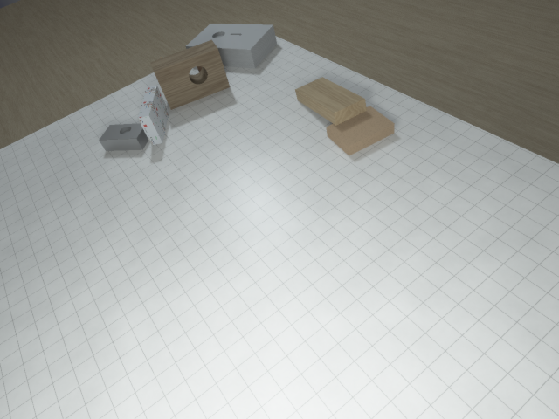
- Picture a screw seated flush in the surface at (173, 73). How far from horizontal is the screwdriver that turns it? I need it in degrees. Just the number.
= 0
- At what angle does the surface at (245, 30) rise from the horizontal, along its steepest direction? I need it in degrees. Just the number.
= 0
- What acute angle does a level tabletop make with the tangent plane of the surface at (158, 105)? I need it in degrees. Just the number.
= 90
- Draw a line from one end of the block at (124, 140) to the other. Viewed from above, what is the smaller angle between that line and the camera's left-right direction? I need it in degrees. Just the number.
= 11
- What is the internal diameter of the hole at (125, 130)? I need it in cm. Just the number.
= 2.4
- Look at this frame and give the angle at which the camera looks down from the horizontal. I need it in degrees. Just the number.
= 46
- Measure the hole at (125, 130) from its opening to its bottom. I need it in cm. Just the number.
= 0.8
